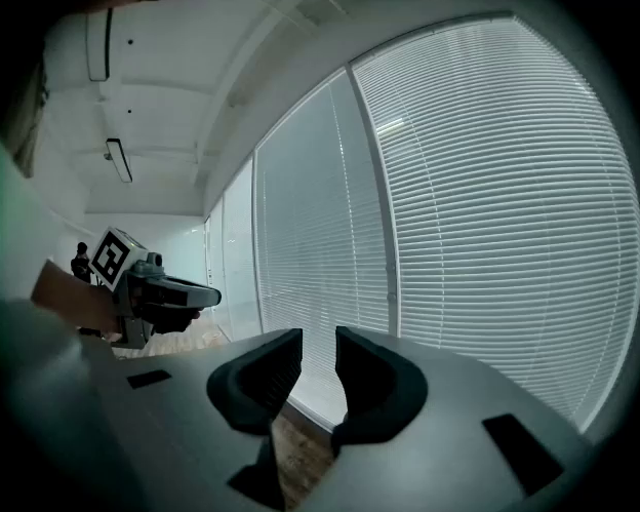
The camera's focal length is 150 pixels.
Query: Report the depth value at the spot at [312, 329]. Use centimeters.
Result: 86.4cm
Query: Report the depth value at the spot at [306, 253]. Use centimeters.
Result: 87.4cm
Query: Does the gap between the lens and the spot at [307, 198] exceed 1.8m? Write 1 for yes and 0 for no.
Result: 0
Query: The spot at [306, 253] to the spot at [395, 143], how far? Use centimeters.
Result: 69.7cm
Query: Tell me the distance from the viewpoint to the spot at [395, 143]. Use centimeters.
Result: 51.1cm
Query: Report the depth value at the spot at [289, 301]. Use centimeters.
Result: 99.7cm
